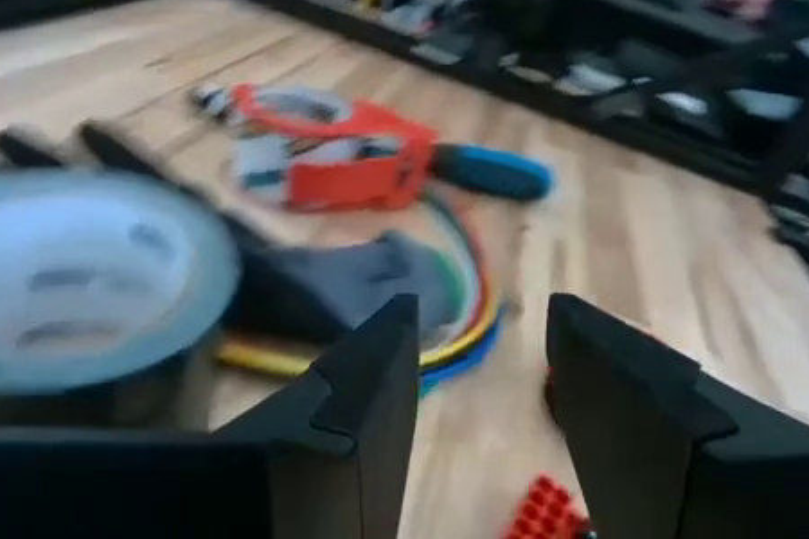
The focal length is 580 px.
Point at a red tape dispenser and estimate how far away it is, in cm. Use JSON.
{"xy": [331, 153], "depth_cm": 35.9}
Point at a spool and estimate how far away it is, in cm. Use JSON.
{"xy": [40, 284], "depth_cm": 22.7}
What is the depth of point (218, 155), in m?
0.406
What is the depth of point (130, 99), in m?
0.433
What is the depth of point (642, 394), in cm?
6.6
